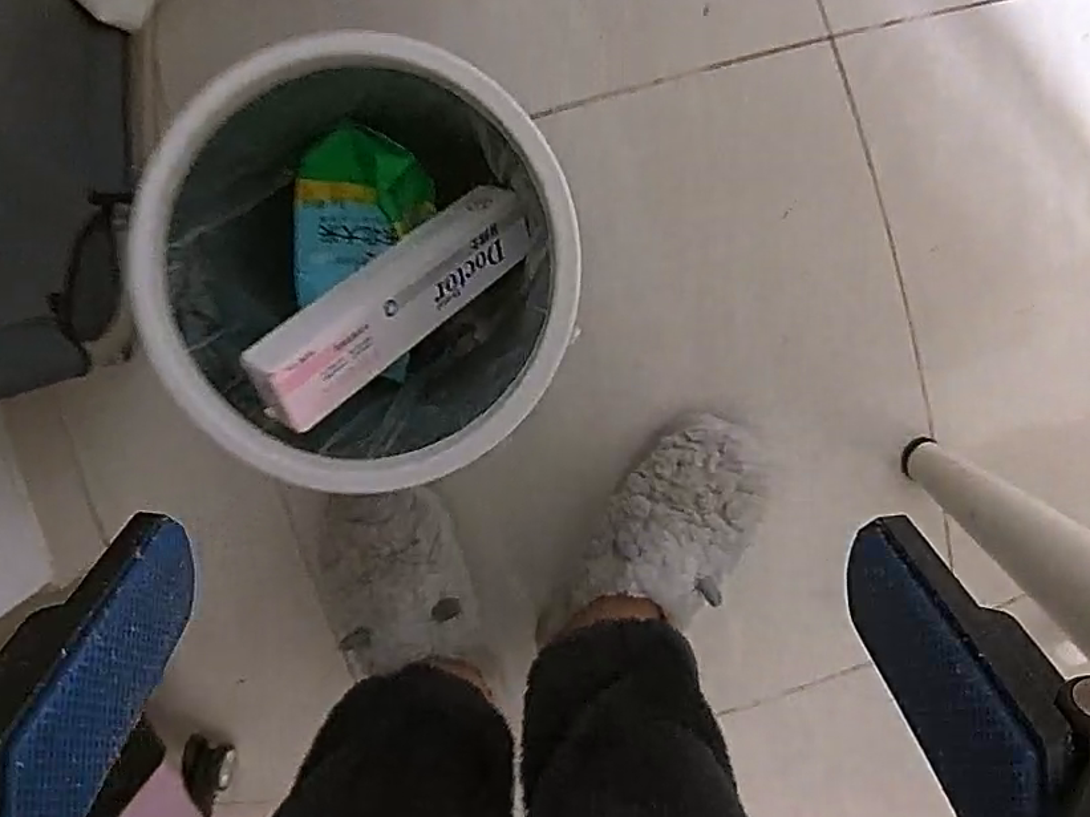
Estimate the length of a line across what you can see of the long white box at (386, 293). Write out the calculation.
True size: about 5.8 cm
Edge pixels: (366, 265), (422, 341)
Apparent size = sqrt((422 - 366)^2 + (341 - 265)^2) = 94 px
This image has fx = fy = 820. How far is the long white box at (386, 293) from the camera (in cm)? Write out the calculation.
Depth = focal length * true size / apparent size = 820 * 5.8 / 94 = 50.6 cm
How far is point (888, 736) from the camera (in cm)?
71.1
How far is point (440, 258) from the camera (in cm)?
50.0
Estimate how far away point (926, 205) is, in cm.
67.1
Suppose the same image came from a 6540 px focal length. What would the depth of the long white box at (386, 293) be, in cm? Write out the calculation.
Depth = focal length * true size / apparent size = 6540 * 5.8 / 94 = 403.5 cm
